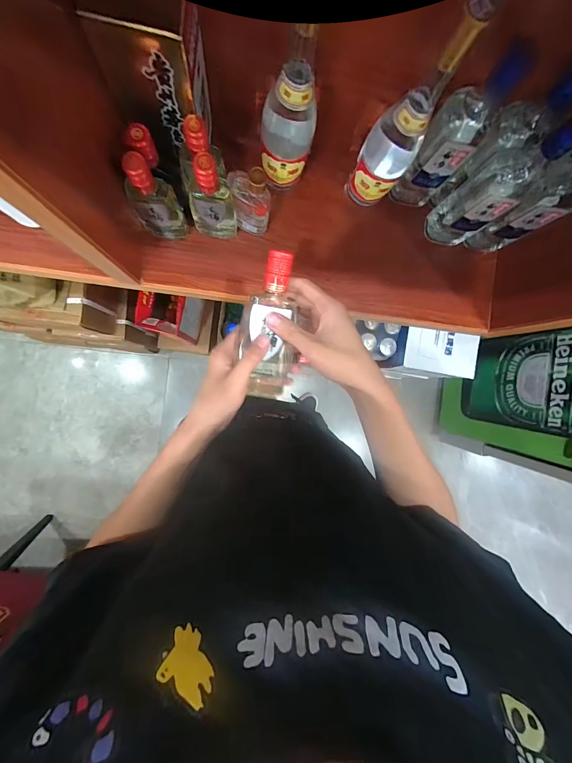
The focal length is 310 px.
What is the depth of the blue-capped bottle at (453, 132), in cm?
44.7
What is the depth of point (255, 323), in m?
0.33
